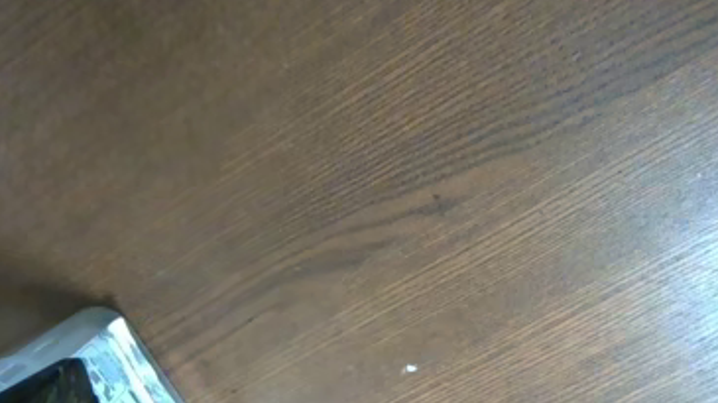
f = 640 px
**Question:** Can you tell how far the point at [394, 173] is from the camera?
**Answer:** Approx. 297 millimetres.

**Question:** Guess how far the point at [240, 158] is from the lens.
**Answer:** Approx. 306 millimetres.

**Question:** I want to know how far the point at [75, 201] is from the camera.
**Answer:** Approx. 325 millimetres.

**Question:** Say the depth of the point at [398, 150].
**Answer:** Approx. 294 millimetres.

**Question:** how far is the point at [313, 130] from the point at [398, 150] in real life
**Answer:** Approx. 40 millimetres.

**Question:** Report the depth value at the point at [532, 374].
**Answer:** Approx. 312 millimetres.

